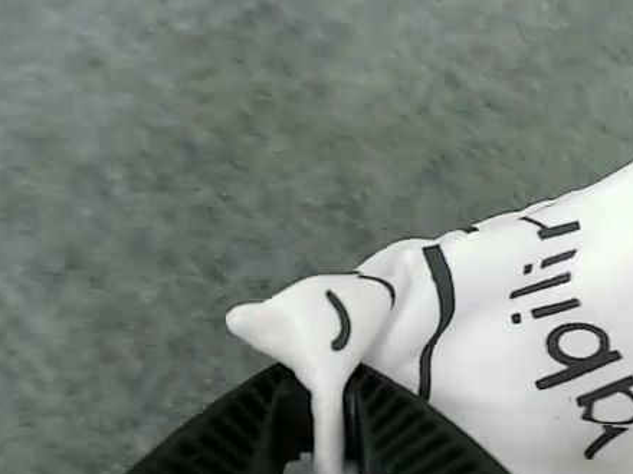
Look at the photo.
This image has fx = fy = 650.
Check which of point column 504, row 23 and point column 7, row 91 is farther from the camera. point column 504, row 23
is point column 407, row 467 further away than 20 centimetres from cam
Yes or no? No.
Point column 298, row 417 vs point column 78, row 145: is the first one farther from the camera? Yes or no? No.
